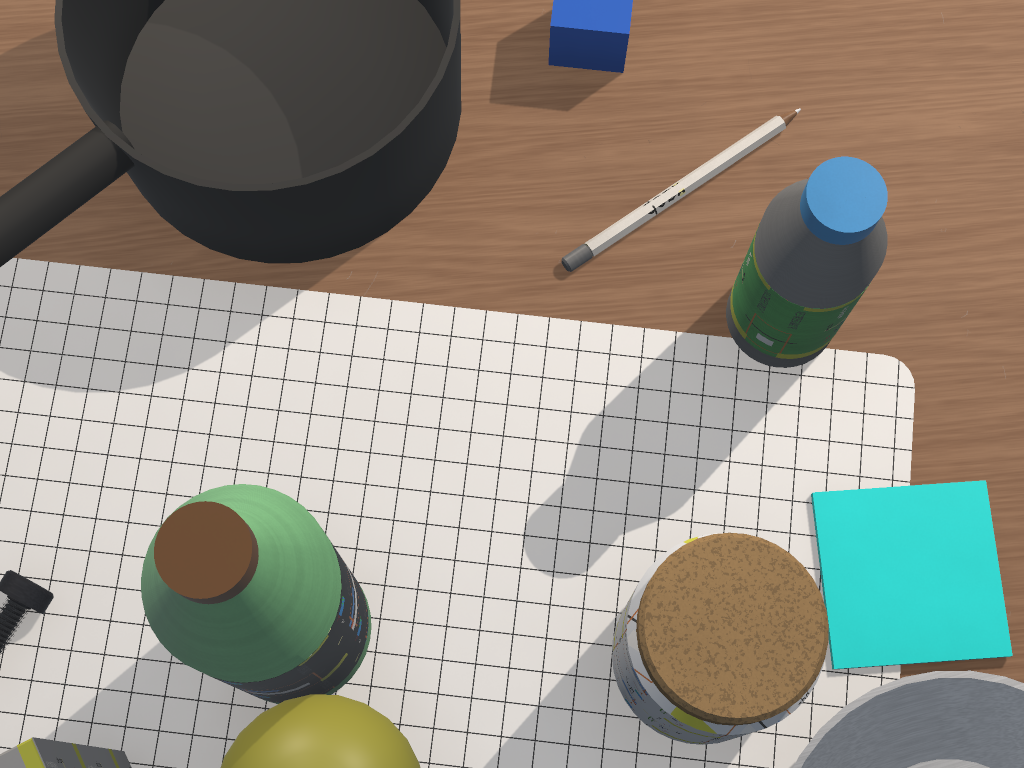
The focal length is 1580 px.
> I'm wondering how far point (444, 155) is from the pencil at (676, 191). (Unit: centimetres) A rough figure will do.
11
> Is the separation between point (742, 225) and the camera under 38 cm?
Nope
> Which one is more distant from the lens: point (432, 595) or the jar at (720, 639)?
point (432, 595)
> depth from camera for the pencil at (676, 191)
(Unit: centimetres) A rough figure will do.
73
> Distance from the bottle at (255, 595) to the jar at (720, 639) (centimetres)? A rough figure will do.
17
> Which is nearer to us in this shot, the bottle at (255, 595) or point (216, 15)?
bottle at (255, 595)
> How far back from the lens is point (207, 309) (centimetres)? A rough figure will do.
72
